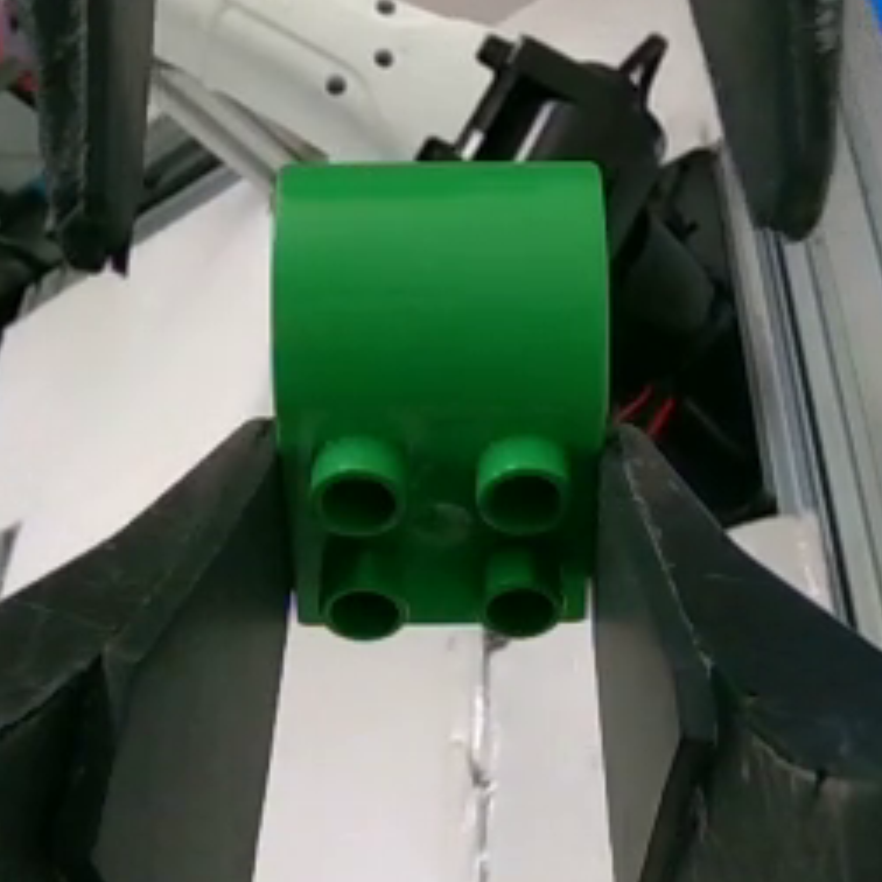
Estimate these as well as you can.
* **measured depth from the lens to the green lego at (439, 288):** 12.8 cm
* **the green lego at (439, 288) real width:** 3.1 cm
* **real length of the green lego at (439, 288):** 4.7 cm
